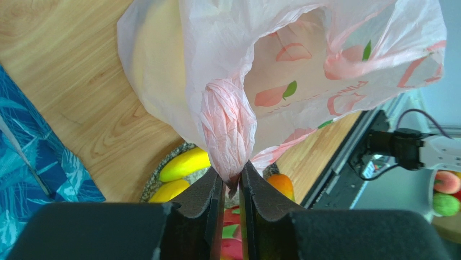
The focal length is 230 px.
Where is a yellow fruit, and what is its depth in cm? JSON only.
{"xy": [191, 161], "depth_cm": 34.1}
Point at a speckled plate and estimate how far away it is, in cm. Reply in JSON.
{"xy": [154, 183], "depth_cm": 33.9}
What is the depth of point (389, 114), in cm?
68.3
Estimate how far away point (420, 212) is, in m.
0.833
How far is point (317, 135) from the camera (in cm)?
53.7
